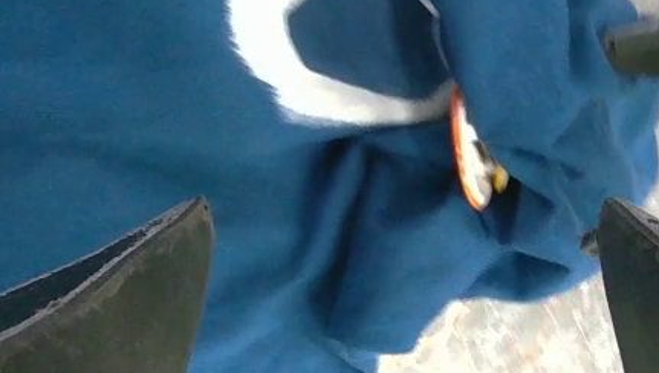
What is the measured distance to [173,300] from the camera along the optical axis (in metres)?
0.129

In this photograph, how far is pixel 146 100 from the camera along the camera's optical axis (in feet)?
0.567

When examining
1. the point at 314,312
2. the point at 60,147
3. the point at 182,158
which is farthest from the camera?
the point at 314,312

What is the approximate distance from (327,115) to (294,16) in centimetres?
3.6

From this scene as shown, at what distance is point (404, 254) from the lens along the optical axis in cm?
21.6

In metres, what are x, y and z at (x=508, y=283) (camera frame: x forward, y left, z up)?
(0.238, -0.065, -0.035)

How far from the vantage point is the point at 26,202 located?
156mm

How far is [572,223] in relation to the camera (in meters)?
0.217

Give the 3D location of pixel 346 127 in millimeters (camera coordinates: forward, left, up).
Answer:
(220, -6, 20)

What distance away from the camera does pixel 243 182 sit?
208 mm

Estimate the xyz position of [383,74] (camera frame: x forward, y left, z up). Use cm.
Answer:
(23.1, -1.9, 4.0)

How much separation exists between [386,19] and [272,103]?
6.0 cm

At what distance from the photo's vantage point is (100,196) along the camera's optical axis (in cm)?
16.7

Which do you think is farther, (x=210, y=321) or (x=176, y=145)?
(x=210, y=321)

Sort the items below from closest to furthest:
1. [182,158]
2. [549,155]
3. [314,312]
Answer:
1. [182,158]
2. [549,155]
3. [314,312]

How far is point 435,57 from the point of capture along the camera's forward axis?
238 millimetres

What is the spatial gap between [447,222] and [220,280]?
2.91 inches

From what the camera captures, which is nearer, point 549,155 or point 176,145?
point 176,145

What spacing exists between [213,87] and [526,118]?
0.094 m

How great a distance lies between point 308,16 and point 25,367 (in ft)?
0.532

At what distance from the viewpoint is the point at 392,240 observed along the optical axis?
0.217m

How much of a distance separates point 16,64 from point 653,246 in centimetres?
13.6
